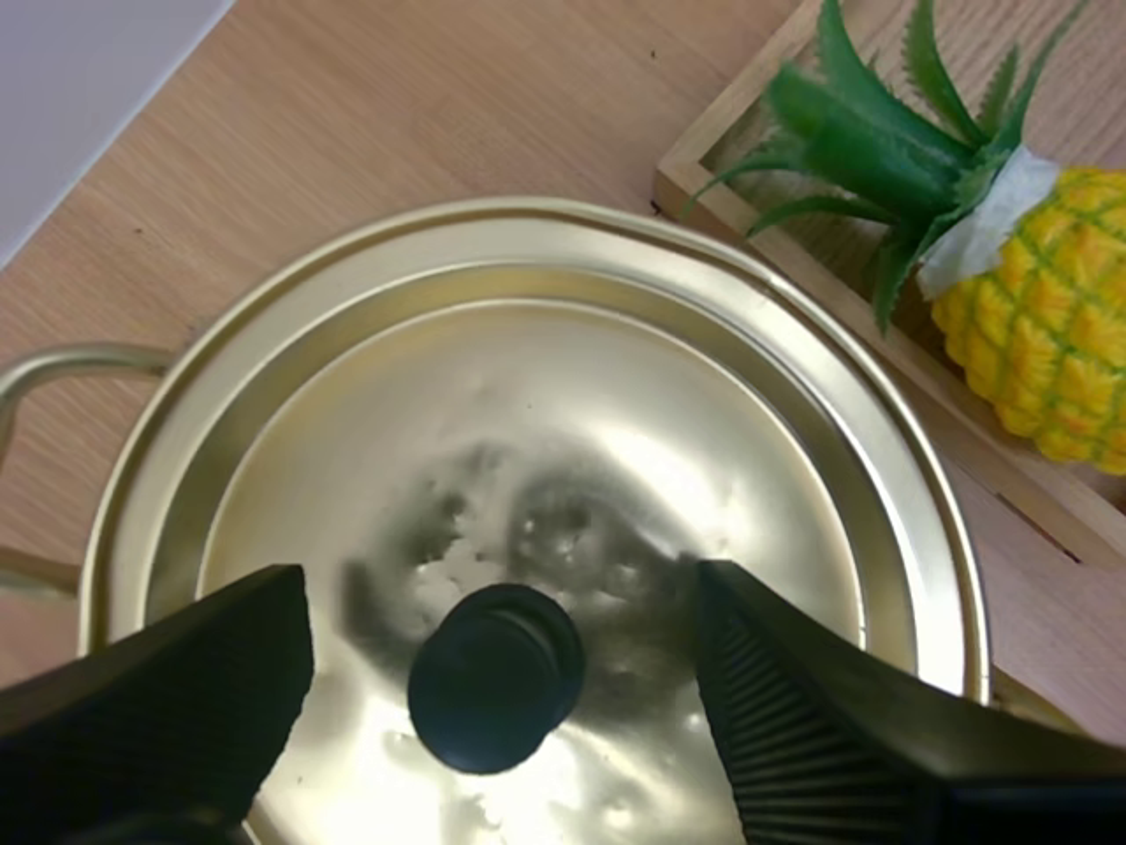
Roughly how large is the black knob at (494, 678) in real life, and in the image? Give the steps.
Actual size ≈ 3.2 cm
Edge pixels: (429, 751), (560, 606)
Size in the image = √((560 − 429)² + (751 − 606)²) = 195 px
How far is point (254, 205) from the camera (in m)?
0.215
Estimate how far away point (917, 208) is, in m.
0.150
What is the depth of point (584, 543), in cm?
12.6
